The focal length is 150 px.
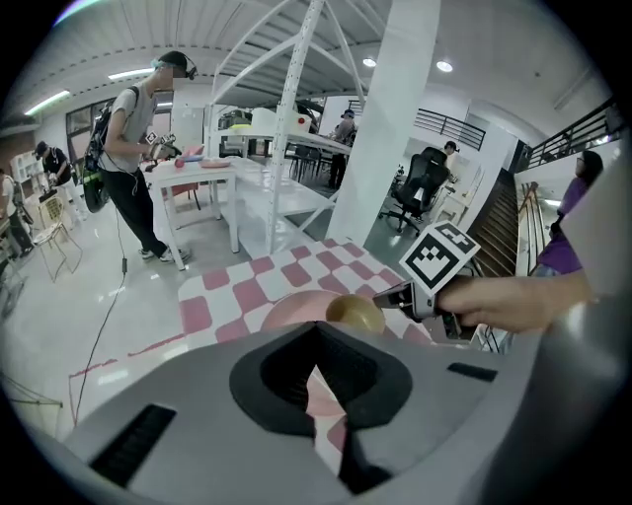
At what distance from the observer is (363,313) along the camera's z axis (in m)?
0.298

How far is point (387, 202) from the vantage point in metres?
2.698

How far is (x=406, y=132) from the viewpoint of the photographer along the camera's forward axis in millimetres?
641

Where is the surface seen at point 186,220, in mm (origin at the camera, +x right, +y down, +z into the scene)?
(-1598, -372, 1518)

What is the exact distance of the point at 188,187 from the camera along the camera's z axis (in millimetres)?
1512

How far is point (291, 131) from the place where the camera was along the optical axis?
53.0 cm

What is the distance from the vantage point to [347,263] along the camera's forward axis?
1.642 ft

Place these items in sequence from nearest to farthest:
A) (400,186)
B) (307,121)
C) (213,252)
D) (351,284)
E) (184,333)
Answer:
(184,333)
(351,284)
(307,121)
(213,252)
(400,186)

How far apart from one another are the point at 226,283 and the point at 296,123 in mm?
737

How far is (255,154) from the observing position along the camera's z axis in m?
4.815

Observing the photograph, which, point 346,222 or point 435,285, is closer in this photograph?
point 435,285

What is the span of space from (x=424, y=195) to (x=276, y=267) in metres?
2.018

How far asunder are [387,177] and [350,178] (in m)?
0.237

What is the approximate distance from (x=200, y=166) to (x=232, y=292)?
105.7 cm

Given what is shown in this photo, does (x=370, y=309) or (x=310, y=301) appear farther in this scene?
(x=310, y=301)

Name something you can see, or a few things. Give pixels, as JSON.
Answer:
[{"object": "bystander", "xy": [139, 149]}]

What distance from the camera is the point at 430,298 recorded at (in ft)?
0.506

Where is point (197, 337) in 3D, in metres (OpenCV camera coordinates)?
(-0.220, 0.168, 0.217)
